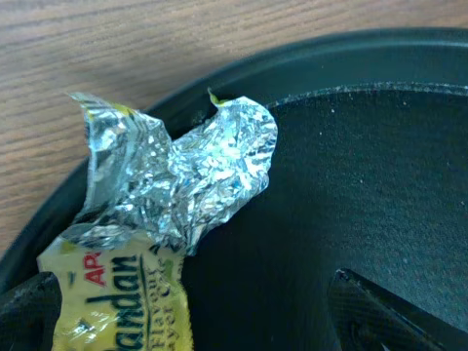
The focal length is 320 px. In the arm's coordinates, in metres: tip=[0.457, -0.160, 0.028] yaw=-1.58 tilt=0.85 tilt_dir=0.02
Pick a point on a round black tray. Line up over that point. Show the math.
Round black tray: pixel (380, 204)
Spot straight below the gripper: (194, 292)
Gap right in the image ≈ 0.079 m
Gap up in the image ≈ 0.036 m
Image right, in the arm's axes = (cos(yaw), sin(yaw)) = (cos(-1.58), sin(-1.58)) = (-0.009, -1.000)
Image up, in the arm's axes = (-sin(yaw), cos(yaw)) = (1.000, -0.009)
Move = gap right × image right + gap up × image up = 0.079 × (-0.009, -1.000) + 0.036 × (1.000, -0.009) = (0.035, -0.079) m
Goal = tip + move = (0.457, -0.160) + (0.035, -0.079) = (0.492, -0.239) m
Length of the move = √(0.035² + (-0.079)²) = 0.086 m
Lined up to begin with (within 0.02 m)? 0.086 ≥ 0.02, so no
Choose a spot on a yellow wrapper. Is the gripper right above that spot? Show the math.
Yellow wrapper: pixel (125, 308)
Spot straight below the gripper: (194, 292)
Gap right in the image ≈ -0.021 m
Gap up in the image ≈ -0.006 m
Image right, in the arm's axes = (cos(yaw), sin(yaw)) = (cos(-1.58), sin(-1.58)) = (-0.009, -1.000)
Image up, in the arm's axes = (-sin(yaw), cos(yaw)) = (1.000, -0.009)
Move = gap right × image right + gap up × image up = -0.021 × (-0.009, -1.000) + (-0.006) × (1.000, -0.009) = (-0.006, 0.021) m
Goal = tip + move = (0.457, -0.160) + (-0.006, 0.021) = (0.451, -0.139) m
Length of the move = √((-0.006)² + 0.021²) = 0.022 m
Lined up (within 0.02 m)? 0.022 ≥ 0.02, so no
